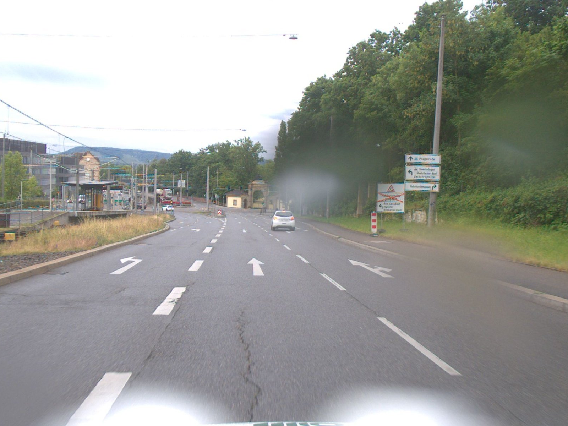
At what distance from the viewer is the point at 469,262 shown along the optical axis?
16330 mm

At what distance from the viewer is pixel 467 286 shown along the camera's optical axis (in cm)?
1235

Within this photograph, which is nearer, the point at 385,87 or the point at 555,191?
the point at 555,191

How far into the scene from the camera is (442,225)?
1256 inches

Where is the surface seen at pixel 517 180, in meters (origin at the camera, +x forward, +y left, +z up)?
(30.38, -12.23, 1.60)

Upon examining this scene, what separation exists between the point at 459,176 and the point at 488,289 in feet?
86.9

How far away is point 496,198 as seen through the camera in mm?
28058

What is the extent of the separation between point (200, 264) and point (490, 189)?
21687 millimetres

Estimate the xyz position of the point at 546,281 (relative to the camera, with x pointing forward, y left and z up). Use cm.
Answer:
(1202, -543, -135)

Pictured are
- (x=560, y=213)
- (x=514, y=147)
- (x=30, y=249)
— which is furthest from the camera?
(x=514, y=147)

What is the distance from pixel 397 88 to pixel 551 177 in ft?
78.6

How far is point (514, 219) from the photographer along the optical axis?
24500 millimetres

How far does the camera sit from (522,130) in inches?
1189

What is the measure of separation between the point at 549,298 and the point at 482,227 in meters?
17.9

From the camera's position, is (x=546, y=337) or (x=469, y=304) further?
(x=469, y=304)

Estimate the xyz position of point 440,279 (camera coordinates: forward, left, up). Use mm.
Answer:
(13256, -3595, -1460)

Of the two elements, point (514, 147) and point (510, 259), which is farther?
point (514, 147)

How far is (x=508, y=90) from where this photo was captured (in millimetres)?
30878

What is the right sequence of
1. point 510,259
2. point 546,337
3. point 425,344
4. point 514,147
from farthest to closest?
point 514,147
point 510,259
point 546,337
point 425,344

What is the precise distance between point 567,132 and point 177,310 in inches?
1010

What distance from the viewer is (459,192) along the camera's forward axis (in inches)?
1477

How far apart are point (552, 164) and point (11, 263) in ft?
74.3

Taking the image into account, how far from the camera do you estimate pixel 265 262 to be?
56.8 ft
